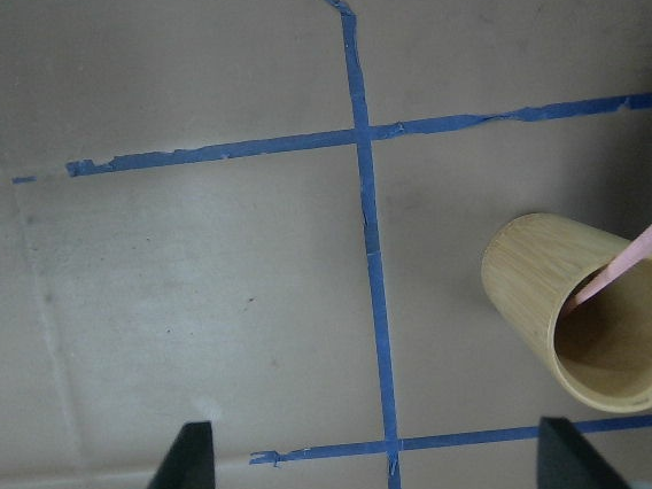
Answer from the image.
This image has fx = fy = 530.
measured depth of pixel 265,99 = 359 millimeters
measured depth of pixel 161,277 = 390 millimeters
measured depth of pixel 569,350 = 324 millimeters
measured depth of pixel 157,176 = 374 millimeters
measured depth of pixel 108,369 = 409 millimeters
